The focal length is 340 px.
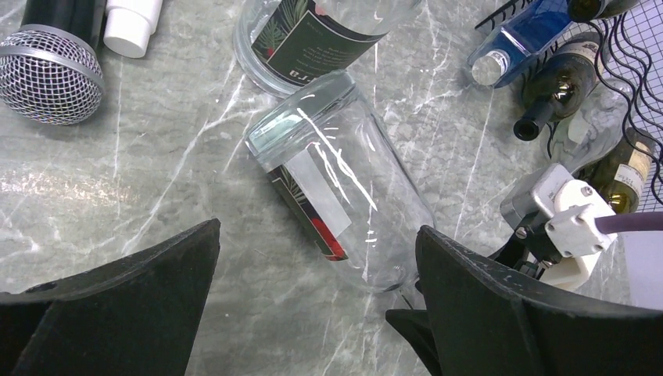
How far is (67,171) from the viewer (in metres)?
0.213

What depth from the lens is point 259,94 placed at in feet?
0.956

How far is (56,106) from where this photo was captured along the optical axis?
0.602 feet

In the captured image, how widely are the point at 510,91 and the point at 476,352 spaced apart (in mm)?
513

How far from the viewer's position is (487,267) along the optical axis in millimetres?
97

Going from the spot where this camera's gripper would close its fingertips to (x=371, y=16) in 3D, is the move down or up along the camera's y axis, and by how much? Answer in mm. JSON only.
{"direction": "up", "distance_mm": 122}

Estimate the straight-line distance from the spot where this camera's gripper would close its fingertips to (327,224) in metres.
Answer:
0.087

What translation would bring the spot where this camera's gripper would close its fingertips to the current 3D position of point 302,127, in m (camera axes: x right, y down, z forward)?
(-0.012, -0.060, 0.078)

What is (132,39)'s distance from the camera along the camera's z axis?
22.2 centimetres

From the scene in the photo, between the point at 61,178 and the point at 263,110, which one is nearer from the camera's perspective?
the point at 61,178

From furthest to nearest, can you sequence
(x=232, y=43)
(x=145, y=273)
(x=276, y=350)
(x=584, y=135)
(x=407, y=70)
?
(x=584, y=135)
(x=407, y=70)
(x=232, y=43)
(x=276, y=350)
(x=145, y=273)

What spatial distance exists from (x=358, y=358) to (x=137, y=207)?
21.9cm

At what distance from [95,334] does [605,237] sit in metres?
0.208

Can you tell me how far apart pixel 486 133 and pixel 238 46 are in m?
0.342

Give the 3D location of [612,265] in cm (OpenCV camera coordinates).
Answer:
(49.9, 13.2, 59.0)

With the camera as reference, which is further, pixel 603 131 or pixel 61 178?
pixel 603 131

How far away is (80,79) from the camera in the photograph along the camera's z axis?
187mm

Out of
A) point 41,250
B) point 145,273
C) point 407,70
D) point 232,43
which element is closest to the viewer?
point 145,273

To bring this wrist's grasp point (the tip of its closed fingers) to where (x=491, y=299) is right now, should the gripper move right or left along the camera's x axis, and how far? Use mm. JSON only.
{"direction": "right", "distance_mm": 45}

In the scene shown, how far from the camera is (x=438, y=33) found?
43.7 centimetres

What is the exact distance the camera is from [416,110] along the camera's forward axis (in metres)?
0.390

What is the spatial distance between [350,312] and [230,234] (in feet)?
0.421

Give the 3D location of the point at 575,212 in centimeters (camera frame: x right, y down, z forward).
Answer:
(12.1, 1.1, 16.5)

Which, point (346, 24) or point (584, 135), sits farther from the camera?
point (584, 135)

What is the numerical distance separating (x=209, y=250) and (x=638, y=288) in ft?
2.633

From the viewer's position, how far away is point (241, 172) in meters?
0.271

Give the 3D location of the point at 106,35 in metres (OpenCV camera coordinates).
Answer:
(-0.146, -0.100, 0.217)
